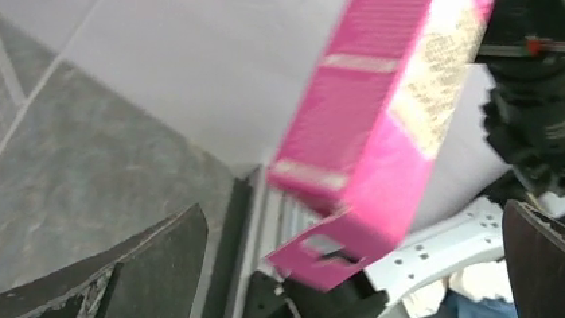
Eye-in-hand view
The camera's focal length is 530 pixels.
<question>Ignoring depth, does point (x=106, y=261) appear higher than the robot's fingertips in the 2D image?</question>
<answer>no</answer>
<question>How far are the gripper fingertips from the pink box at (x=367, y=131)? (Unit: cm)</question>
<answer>3.0</answer>
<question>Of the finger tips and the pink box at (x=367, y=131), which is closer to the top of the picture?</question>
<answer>the pink box at (x=367, y=131)</answer>
